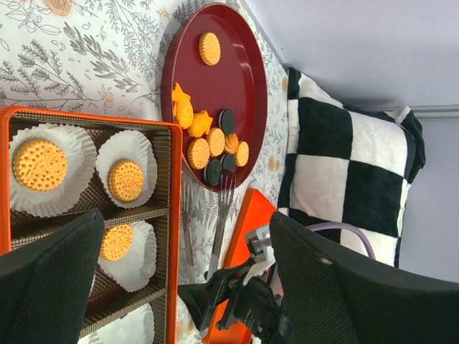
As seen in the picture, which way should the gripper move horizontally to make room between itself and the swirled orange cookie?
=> right
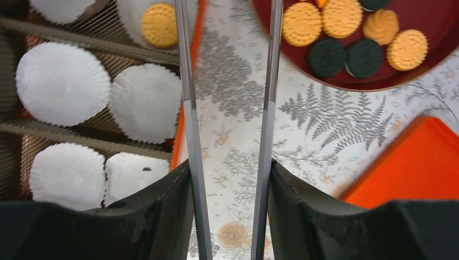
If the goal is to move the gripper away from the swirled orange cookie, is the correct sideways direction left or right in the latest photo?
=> left
